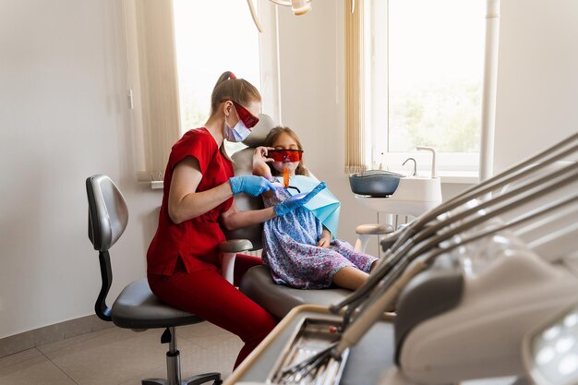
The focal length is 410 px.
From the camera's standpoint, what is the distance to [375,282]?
486mm

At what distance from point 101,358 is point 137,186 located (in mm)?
974

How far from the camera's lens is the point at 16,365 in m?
2.10

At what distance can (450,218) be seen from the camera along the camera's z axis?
0.46m

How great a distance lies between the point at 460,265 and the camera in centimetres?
38

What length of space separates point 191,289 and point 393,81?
7.13ft

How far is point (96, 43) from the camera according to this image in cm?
235

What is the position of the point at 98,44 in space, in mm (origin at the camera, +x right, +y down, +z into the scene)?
(-1090, -844, 2354)

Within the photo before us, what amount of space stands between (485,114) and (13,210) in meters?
2.35

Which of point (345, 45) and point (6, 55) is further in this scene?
point (345, 45)

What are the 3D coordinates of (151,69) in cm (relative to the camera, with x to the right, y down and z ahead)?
(-80, -72, 241)

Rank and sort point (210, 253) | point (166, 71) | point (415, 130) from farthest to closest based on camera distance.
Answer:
point (415, 130), point (166, 71), point (210, 253)

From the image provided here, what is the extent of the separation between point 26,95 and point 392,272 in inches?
92.7

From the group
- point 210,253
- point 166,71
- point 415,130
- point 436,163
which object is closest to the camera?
point 210,253

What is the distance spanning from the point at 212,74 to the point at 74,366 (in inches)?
75.3

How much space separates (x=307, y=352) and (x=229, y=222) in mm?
1221

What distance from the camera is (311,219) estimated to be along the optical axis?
6.33 feet

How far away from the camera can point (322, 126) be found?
123 inches

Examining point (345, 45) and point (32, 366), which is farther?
point (345, 45)

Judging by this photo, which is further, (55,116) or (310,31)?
(310,31)

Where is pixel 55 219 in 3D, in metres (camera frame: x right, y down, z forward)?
(-1.29, 0.15, 2.28)

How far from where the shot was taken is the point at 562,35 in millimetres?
2082

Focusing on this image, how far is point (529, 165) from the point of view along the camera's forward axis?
1.74 feet
